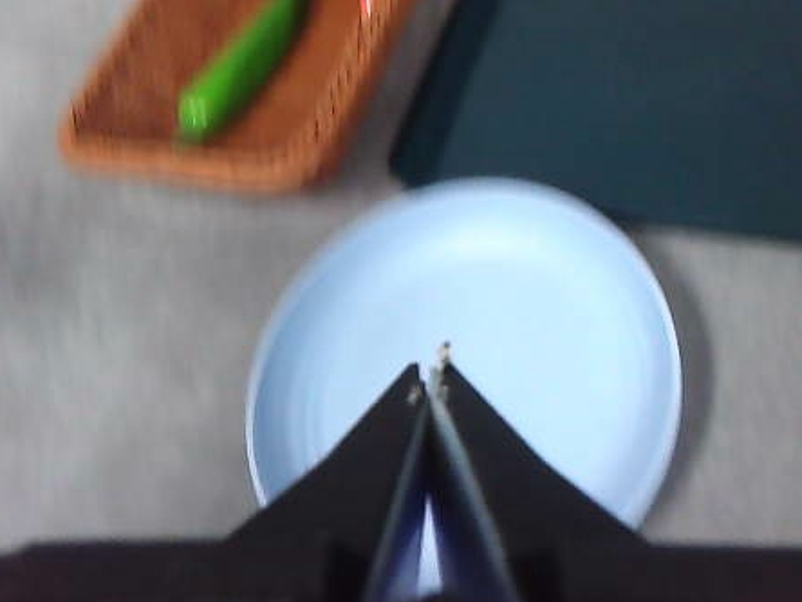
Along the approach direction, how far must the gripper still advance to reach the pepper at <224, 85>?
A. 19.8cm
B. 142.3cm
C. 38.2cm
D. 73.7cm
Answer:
C
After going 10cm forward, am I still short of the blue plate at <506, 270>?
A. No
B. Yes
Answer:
B
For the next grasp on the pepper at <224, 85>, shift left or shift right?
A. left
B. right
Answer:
A
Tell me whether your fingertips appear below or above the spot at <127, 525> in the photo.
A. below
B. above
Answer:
B
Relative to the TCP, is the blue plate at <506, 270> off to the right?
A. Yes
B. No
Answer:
A
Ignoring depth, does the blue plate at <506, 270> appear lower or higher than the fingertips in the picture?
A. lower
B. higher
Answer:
B
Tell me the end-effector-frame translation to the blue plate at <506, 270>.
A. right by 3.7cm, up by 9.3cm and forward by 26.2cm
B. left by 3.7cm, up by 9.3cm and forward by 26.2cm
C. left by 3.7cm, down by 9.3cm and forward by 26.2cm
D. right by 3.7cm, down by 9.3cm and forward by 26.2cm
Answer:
D
